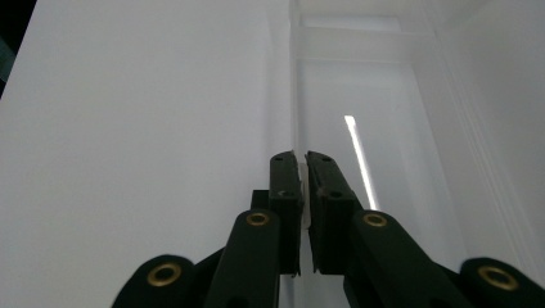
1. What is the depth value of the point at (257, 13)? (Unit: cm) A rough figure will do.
18 cm
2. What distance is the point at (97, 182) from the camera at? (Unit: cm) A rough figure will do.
12 cm
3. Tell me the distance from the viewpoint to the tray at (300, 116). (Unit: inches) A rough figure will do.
5 in
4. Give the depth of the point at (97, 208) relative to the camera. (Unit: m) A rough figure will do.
0.12 m
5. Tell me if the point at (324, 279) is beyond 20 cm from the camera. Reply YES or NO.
NO
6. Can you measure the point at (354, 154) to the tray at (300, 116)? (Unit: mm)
28 mm
